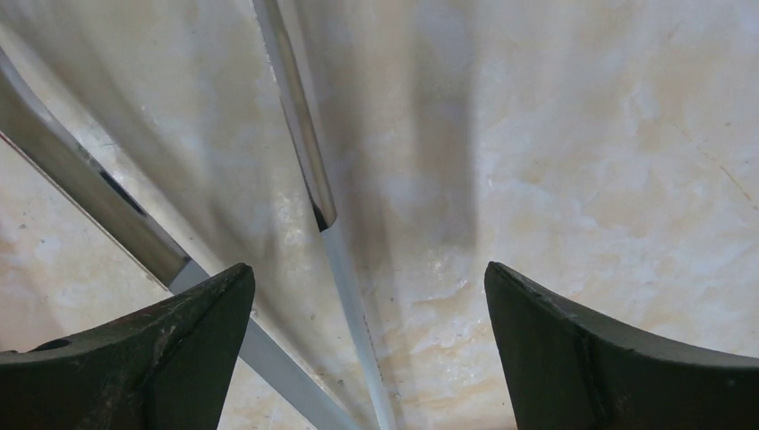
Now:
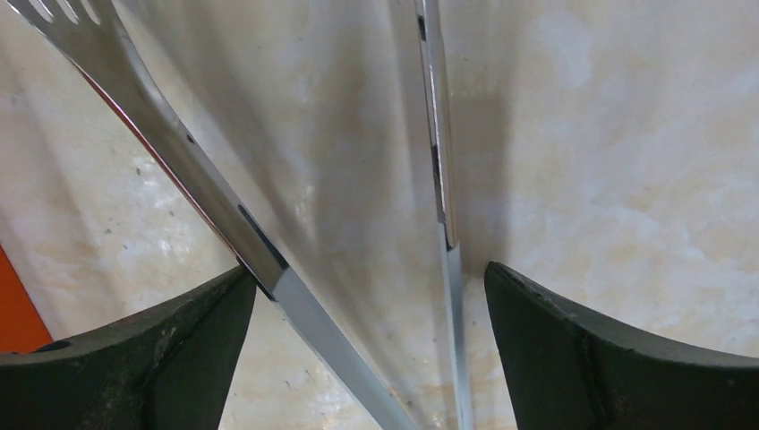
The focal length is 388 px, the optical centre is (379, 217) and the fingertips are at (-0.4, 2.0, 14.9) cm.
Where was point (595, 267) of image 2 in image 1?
[499, 240]
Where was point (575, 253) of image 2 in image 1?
[478, 227]
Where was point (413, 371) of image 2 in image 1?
[341, 350]
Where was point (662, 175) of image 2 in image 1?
[548, 149]
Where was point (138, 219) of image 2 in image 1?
[52, 212]
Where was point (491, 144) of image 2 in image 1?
[386, 127]
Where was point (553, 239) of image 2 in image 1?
[456, 215]
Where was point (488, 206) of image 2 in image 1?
[389, 185]
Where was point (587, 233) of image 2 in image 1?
[487, 207]
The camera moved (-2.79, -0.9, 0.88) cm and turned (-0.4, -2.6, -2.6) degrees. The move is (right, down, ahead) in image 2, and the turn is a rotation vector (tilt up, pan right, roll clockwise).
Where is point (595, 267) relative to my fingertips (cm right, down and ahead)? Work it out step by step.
Same point in image 1: (499, 240)
Lens distortion: small
With the camera's turn undone = (499, 240) rotated by (0.4, 2.6, 2.6) degrees = (517, 244)
Parallax in x = 517 - 595 = -78 px
Pixels from centre = 517 - 379 = 138 px
Depth = (focal length * move right - pixels from centre * move ahead) / parallax = (388 * (-2.79) - 138 * 0.88) / (-78) = (-1082.52 - 121.44) / (-78) = -1203.96 / (-78) = 15.4 cm
Right of the camera = (x - centre x) * depth / focal length = (595 - 379) * 15.4 / 388 = 8.6 cm
Down from the camera = (y - centre y) * depth / focal length = (267 - 217) * 15.4 / 388 = 2.0 cm
Offset = (right, down, depth) - fingertips = (8.6, 2.0, 15.4) - (-0.4, 2.0, 14.9) = (9.0, 0.0, 0.5) cm
Would closing now pinch that exact spot? no
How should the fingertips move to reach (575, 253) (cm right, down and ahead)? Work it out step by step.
Same point in image 1: (478, 227)
Lens distortion: small
With the camera's turn undone = (478, 227) rotated by (0.4, 2.6, 2.6) degrees = (496, 229)
Parallax in x = 496 - 575 = -79 px
Pixels from centre = 496 - 379 = 117 px
Depth = (focal length * move right - pixels from centre * move ahead) / parallax = (388 * (-2.79) - 117 * 0.88) / (-79) = (-1082.52 - 102.96) / (-79) = -1185.48 / (-79) = 15.0 cm
Right of the camera = (x - centre x) * depth / focal length = (575 - 379) * 15.0 / 388 = 7.6 cm
Down from the camera = (y - centre y) * depth / focal length = (253 - 217) * 15.0 / 388 = 1.4 cm
Offset = (right, down, depth) - fingertips = (7.6, 1.4, 15.0) - (-0.4, 2.0, 14.9) = (8.0, -0.6, 0.1) cm
Would closing now pinch that exact spot? no
